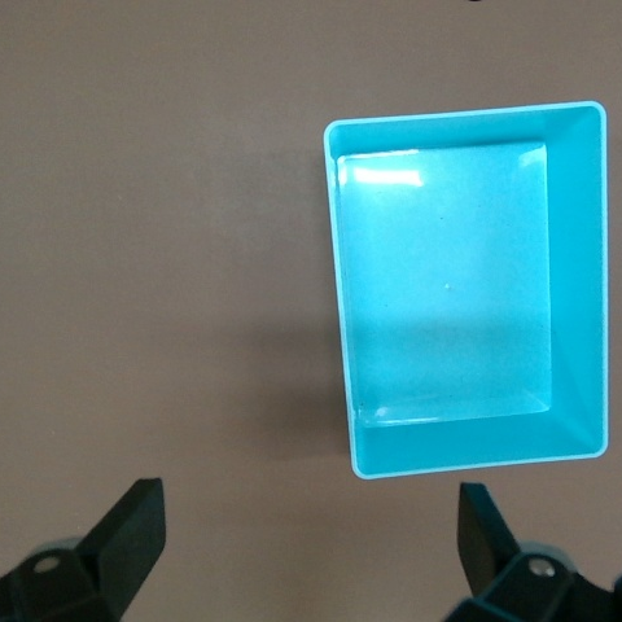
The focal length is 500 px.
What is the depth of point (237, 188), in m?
0.522
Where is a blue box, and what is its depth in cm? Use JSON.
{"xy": [471, 214], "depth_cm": 53.0}
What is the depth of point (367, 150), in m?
0.509
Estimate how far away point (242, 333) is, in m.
0.541
